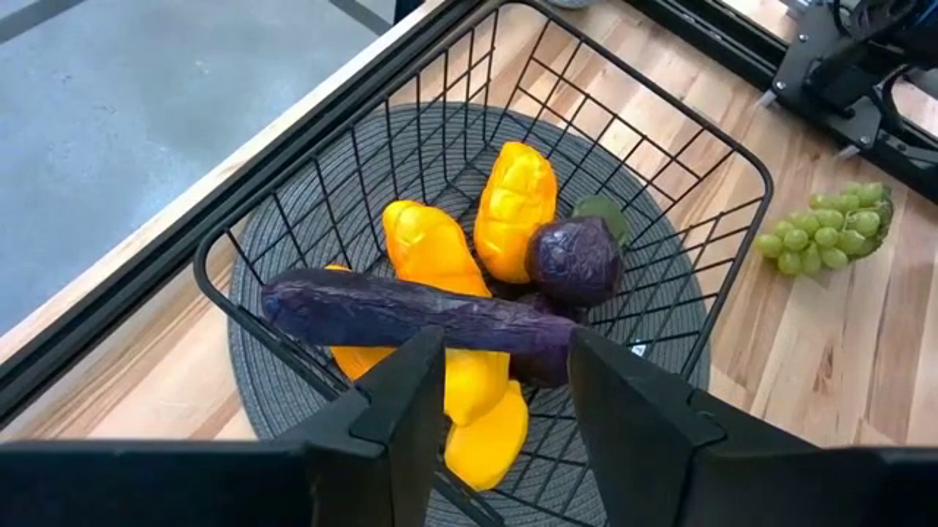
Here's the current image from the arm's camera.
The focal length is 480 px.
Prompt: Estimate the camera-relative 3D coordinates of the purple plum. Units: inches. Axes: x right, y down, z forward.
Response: (2.5, -0.3, 11.4)

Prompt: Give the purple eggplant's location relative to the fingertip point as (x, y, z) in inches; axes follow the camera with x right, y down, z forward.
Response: (-1.3, 0.1, 5.3)

